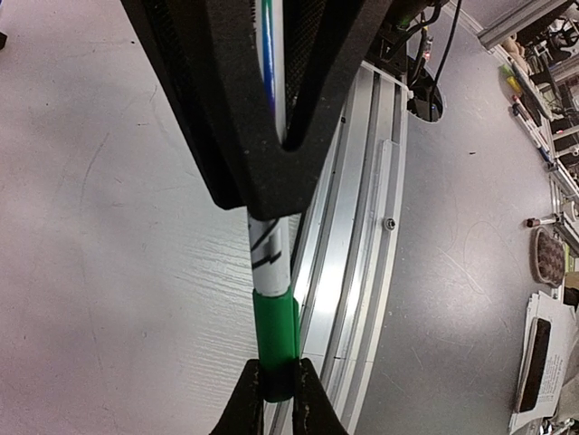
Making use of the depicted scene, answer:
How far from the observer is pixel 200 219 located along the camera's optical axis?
0.22 m

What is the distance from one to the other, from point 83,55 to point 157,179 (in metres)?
0.14

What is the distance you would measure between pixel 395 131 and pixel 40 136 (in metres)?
0.33

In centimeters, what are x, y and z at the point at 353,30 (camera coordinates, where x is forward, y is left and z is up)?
(6.0, -1.6, 4.1)

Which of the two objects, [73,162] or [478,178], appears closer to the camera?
[73,162]

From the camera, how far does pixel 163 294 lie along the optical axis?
0.20 metres

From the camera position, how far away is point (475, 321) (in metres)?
0.30

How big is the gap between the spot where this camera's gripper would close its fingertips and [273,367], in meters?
0.01

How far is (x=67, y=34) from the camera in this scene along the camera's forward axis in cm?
20.3

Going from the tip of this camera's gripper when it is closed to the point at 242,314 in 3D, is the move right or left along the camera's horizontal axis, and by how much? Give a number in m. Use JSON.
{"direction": "left", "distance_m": 0.030}

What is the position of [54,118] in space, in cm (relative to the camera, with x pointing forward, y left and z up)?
(19.1, 18.0, 7.4)

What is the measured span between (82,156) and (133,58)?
0.10 m

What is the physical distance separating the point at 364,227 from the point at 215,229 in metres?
0.12

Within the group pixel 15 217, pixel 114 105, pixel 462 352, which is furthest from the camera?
pixel 462 352

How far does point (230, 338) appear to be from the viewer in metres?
0.21

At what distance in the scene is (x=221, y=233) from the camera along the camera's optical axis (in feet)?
0.74

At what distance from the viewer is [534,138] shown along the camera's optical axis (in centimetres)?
46.1

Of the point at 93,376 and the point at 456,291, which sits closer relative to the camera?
the point at 93,376

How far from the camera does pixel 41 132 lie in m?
0.18

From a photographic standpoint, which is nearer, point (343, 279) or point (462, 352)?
point (343, 279)

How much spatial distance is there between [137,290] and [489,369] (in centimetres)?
41.0

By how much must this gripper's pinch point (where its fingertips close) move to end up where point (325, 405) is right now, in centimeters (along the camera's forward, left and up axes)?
(-2.8, -1.0, 0.4)

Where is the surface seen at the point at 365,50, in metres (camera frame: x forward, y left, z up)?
(0.065, -0.020, 0.038)

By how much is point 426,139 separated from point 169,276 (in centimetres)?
29.8

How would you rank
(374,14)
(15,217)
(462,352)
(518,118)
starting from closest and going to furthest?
(374,14)
(15,217)
(462,352)
(518,118)

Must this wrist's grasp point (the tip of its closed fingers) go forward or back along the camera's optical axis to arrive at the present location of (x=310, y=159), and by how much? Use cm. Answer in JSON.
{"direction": "back", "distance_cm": 2.7}

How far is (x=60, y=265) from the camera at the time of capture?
0.581 feet
